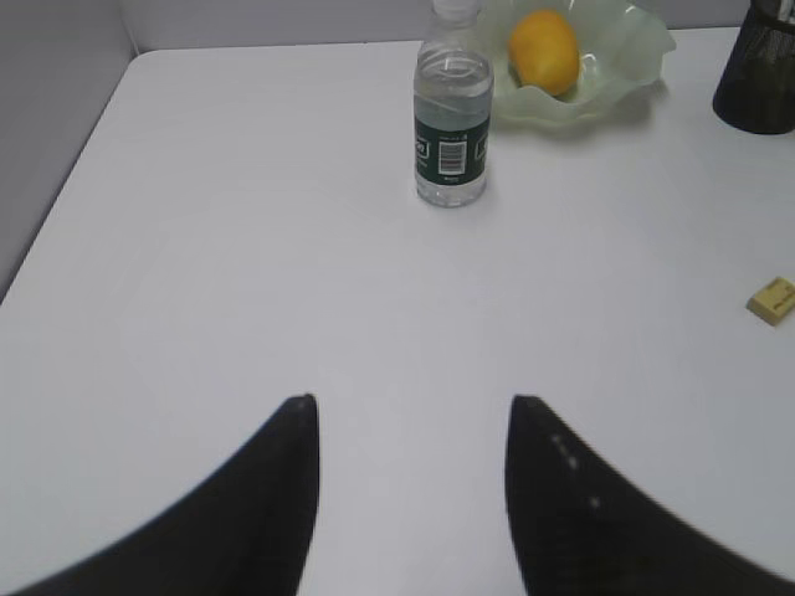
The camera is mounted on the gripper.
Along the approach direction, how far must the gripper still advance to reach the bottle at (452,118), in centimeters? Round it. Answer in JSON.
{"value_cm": 35}

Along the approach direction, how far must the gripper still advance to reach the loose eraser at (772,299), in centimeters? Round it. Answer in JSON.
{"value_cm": 28}

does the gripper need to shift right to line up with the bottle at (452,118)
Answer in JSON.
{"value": true}

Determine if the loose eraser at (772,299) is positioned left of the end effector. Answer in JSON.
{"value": false}

